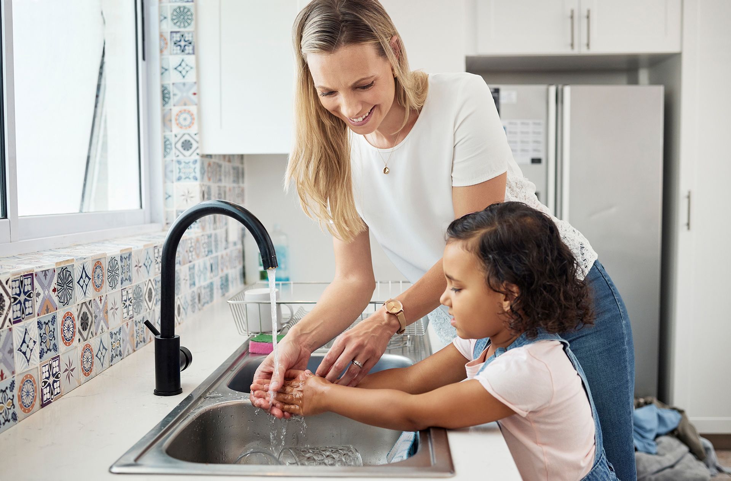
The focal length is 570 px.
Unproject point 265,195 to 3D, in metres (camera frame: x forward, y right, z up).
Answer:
(2.54, -0.44, 0.20)

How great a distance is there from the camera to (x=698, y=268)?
8.29 feet

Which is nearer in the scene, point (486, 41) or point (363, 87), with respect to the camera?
point (363, 87)

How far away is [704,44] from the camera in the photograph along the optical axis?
96.4 inches

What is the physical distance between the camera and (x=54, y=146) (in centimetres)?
137

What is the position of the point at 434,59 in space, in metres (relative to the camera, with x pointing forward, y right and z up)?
(1.97, 0.24, 0.62)

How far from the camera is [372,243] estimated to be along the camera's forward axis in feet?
8.39

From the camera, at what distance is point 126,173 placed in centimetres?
178

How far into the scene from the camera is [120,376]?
1128 mm

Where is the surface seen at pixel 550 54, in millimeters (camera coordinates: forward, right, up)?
(2492, 803, 806)

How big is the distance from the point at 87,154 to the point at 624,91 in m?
2.14

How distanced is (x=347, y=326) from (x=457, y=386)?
43 centimetres

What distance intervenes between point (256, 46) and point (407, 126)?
3.15 ft

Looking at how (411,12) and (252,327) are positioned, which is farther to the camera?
(411,12)

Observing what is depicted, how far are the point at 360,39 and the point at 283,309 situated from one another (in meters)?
0.89

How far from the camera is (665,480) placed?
2.26 metres

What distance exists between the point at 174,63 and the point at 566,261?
4.98 feet

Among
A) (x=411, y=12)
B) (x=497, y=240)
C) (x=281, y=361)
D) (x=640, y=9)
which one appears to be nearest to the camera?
(x=497, y=240)

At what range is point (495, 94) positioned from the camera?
2.52m

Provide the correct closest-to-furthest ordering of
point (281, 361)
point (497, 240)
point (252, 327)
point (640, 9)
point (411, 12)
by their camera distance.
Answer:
point (497, 240), point (281, 361), point (252, 327), point (411, 12), point (640, 9)

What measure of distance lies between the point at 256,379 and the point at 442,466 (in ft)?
1.33

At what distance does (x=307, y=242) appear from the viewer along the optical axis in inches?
101

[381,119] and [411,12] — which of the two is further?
[411,12]
